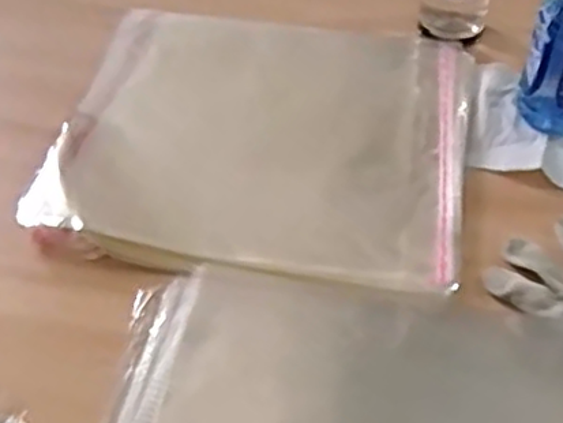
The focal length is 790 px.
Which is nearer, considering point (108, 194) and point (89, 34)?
point (108, 194)

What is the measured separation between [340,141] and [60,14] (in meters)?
0.33

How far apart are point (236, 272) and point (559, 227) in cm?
25.3

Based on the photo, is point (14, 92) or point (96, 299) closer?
point (96, 299)

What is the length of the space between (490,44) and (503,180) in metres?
0.19

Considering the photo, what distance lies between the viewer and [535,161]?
654mm

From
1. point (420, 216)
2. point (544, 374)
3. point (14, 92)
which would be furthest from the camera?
point (14, 92)

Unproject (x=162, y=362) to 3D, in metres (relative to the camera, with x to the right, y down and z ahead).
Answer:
(-0.082, 0.104, 0.541)

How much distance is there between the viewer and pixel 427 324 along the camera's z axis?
22.21 inches

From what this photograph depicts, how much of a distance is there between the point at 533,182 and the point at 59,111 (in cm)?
43.0

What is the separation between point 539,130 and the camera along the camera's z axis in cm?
69.4

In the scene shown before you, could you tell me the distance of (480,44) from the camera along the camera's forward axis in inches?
30.44

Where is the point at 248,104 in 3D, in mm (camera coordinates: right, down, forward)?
(-30, -97, 716)

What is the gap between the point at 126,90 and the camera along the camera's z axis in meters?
0.72

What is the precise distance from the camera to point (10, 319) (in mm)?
570

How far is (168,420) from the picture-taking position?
0.51 m

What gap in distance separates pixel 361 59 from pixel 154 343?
0.35m

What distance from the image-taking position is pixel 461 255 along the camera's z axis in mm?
596

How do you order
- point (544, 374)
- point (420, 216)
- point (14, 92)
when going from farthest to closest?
1. point (14, 92)
2. point (420, 216)
3. point (544, 374)

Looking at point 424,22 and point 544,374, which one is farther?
point 424,22

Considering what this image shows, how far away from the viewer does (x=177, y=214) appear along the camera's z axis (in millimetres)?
634

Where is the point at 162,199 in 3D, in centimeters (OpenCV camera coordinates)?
(-9.7, -0.9, 64.1)

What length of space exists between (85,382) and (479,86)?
43.9cm
